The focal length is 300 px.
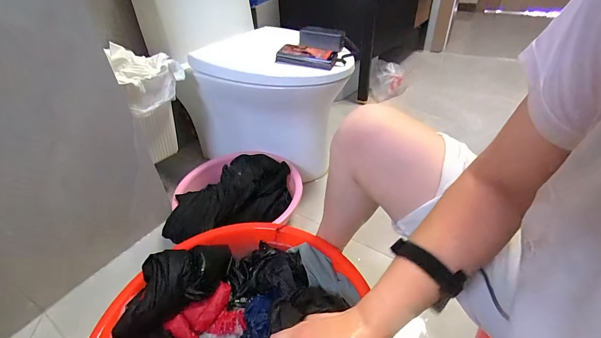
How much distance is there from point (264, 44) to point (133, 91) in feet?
1.796

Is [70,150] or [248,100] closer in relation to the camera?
[70,150]

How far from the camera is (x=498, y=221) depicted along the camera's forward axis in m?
0.301

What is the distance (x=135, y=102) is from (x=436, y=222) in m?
0.760

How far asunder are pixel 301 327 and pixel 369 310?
78 millimetres

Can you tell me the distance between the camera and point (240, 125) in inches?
39.98

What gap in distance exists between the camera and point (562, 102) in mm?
227

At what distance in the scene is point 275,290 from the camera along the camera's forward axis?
57.3cm

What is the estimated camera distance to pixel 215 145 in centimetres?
117.0

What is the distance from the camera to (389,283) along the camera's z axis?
0.332 m

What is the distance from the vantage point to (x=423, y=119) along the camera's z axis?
51.18 inches

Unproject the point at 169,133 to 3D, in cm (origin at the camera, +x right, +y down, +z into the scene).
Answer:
(-40.4, -11.0, 91.2)

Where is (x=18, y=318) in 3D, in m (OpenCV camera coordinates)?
(-0.652, 0.345, 0.685)

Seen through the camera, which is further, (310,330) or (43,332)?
(43,332)

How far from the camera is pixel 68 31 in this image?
659mm

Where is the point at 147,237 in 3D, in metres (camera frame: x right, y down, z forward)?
(-0.466, 0.209, 0.907)

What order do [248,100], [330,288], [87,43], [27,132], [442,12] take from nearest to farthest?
1. [330,288]
2. [27,132]
3. [87,43]
4. [248,100]
5. [442,12]

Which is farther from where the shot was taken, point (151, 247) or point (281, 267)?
point (151, 247)

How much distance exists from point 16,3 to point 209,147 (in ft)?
2.247

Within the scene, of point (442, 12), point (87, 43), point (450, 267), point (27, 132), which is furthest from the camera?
point (442, 12)

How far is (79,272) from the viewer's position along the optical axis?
30.28 inches

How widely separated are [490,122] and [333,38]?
2.496 ft

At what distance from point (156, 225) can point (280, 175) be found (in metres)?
0.420
